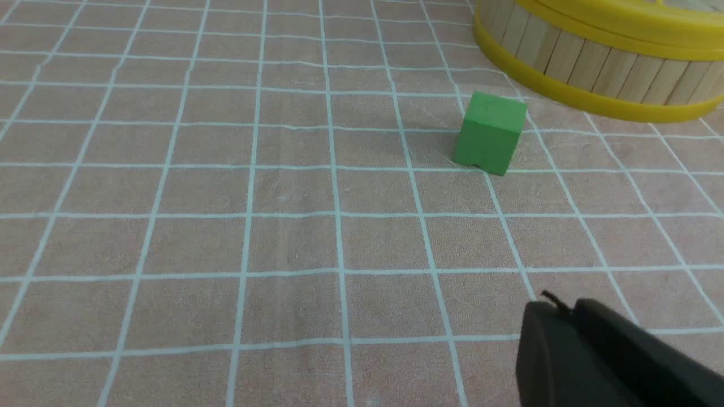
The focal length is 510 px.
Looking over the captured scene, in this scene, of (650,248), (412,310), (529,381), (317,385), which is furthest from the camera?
(650,248)

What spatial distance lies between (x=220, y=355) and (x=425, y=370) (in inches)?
3.50

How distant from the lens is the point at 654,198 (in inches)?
12.79

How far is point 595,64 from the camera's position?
362mm

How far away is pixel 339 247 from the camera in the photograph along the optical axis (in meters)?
0.27

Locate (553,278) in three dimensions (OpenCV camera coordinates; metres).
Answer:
(0.099, 0.036, 0.270)

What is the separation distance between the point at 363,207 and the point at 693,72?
255 mm

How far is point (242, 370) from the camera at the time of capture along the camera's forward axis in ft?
0.71

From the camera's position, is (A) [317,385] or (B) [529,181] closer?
(A) [317,385]

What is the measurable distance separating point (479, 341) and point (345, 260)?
76 mm

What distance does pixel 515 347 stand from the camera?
0.24 m

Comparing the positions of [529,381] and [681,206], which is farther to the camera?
[681,206]

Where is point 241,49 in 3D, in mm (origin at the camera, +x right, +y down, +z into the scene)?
(-93, -122, 390)

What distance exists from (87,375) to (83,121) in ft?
0.56

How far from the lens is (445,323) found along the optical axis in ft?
0.80

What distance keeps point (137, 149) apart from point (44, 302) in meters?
0.11

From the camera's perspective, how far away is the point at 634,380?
87 mm

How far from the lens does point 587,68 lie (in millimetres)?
366

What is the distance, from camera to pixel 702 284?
27.9 centimetres

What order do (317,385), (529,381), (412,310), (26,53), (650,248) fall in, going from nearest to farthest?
(529,381), (317,385), (412,310), (650,248), (26,53)

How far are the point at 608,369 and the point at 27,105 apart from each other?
0.35 m

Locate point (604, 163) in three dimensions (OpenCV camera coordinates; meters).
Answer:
(0.161, -0.031, 0.343)

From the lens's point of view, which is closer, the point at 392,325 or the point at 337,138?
the point at 392,325
